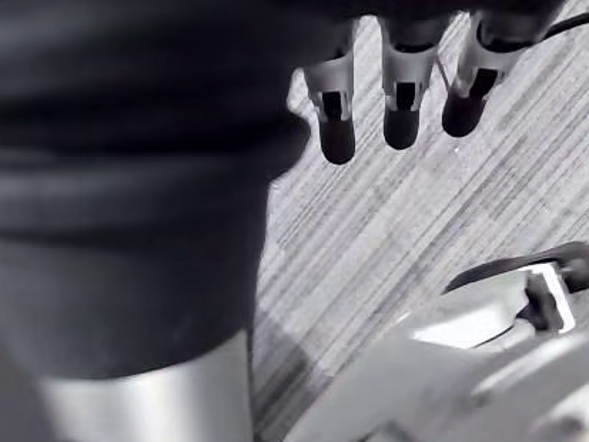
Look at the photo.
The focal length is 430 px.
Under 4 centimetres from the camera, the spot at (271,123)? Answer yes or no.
No.
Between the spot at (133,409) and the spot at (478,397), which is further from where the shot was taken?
The spot at (478,397).
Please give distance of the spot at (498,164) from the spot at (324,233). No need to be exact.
26 centimetres.
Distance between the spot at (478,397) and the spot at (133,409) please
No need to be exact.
10 centimetres.
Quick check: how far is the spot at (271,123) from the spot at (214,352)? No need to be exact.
3 centimetres.
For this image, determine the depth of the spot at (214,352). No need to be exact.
7 centimetres.
